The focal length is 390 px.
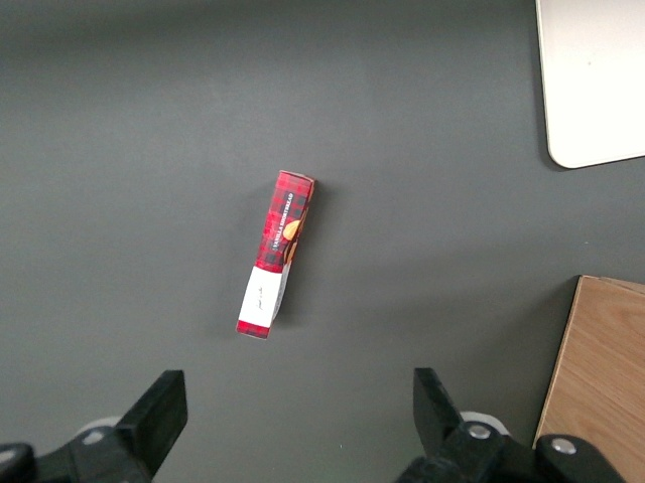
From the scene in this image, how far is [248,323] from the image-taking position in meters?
0.536

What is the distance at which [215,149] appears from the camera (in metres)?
0.534

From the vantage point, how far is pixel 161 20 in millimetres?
508

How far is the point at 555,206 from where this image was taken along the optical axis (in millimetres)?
543

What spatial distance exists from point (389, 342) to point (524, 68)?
1.376 ft

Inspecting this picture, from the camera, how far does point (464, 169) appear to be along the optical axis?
534 millimetres

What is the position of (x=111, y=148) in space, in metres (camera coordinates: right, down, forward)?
(-0.296, -0.136, 0.537)

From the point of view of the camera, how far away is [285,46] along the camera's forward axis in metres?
0.510

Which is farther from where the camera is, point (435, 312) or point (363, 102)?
point (435, 312)

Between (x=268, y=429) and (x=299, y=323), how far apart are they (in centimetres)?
18.3

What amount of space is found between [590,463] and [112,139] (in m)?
0.603

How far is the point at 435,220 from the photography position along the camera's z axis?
548 mm

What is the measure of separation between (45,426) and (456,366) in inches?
25.42

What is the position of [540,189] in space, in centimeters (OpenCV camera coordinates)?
(29.8, -7.9, 53.9)

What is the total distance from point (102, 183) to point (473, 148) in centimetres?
51.6

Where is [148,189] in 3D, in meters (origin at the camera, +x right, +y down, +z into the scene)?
(-0.247, -0.080, 0.545)

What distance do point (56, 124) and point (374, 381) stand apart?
1.914 feet

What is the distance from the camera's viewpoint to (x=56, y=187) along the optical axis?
547 millimetres

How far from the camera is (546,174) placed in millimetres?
535
